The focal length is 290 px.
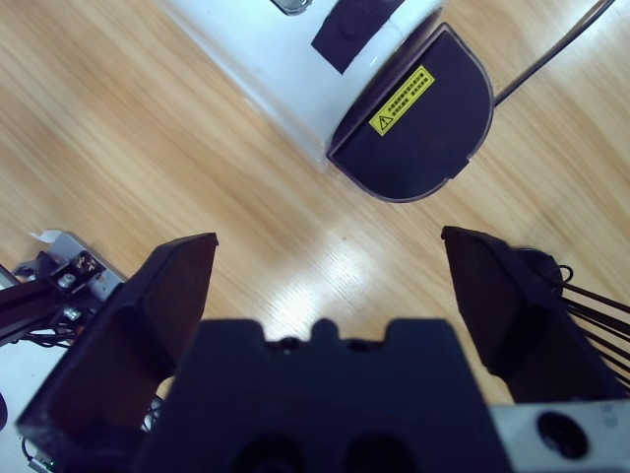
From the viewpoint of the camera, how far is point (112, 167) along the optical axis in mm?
352

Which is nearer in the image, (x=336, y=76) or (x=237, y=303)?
(x=336, y=76)

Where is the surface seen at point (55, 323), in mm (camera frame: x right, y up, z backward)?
(-317, -87, -340)

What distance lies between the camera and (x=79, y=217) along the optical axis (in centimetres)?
36.3

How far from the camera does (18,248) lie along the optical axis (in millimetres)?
372

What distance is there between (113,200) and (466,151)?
0.39 m

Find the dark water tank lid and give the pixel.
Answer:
(418,118)

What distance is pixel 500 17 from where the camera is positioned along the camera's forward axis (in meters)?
0.32

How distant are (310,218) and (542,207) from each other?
0.28 metres

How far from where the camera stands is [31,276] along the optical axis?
0.34 m

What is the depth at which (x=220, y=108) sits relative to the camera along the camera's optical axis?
0.34 m

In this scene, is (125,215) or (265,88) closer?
(265,88)

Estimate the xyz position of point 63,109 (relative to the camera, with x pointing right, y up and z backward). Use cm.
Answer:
(-31.0, 16.8, -34.0)

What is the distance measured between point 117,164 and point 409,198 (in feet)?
1.15

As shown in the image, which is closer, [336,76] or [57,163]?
[336,76]

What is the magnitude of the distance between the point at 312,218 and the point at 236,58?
0.695 feet

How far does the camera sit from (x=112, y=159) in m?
0.35

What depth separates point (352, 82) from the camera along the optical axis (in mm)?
135
